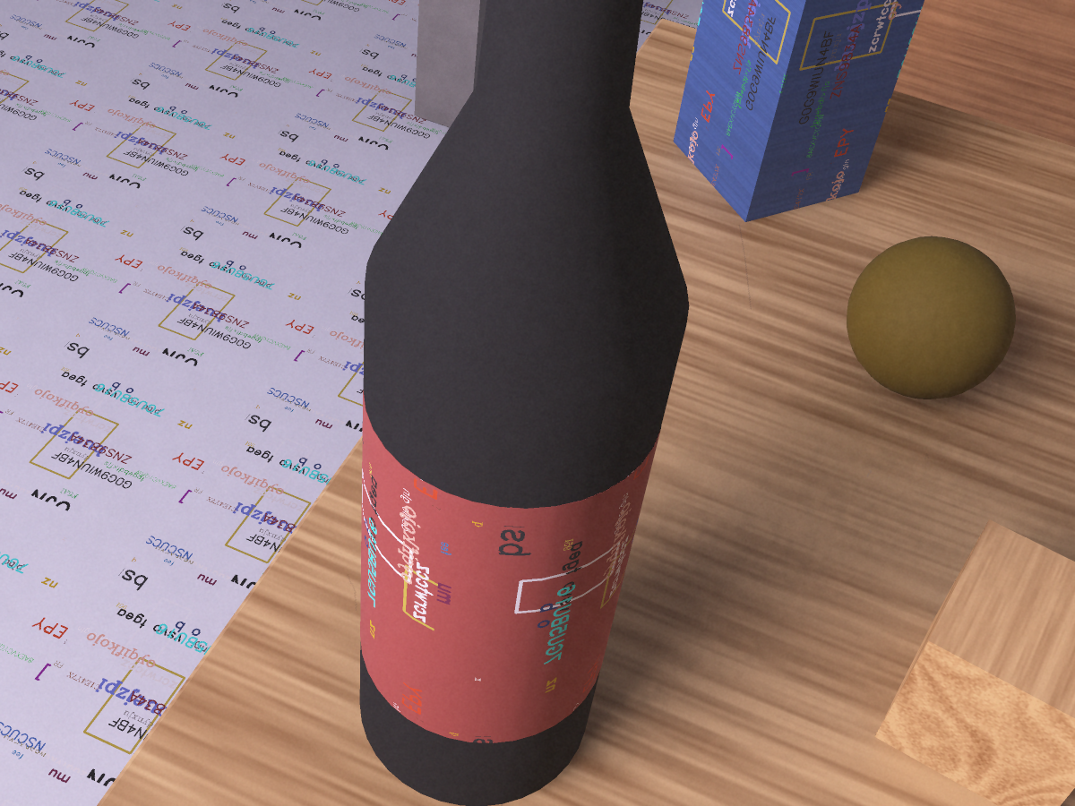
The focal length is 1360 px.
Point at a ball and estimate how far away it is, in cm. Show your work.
Pixel: (931, 317)
Opposite edges: (847, 317), (1015, 317)
Size in pixels = 1015 - 847 = 168 px
Real size ≈ 6.5 cm
Distance = focal length × real size / size in pixels = 1360 × 6.5 / 168 = 52.6 cm
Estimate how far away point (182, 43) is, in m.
1.802
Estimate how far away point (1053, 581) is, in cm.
43.6
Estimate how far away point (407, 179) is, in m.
1.653
